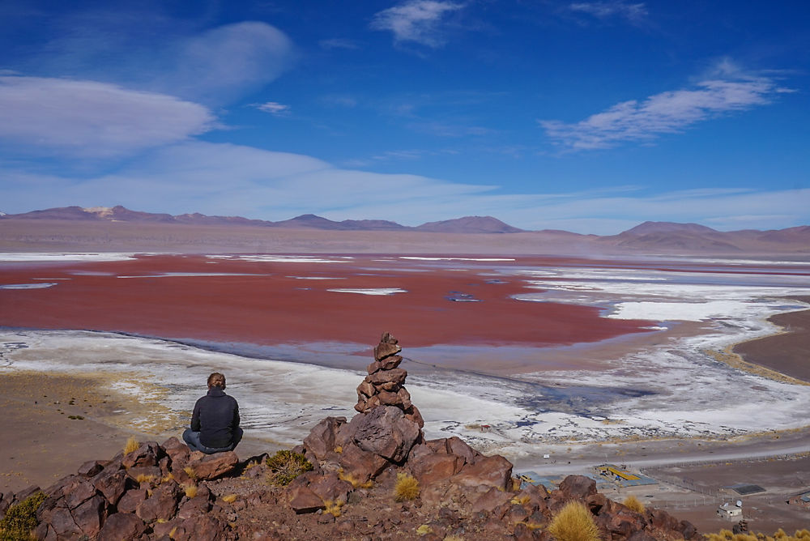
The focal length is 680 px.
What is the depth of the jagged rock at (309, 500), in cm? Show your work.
Endpoints: (289, 503), (324, 503)
Actual size ≈ 38.7 cm
Apparent size = 324 − 289 = 35 px
Depth = focal length × actual size / apparent size = 680 × 38.7 / 35 = 751.9 cm
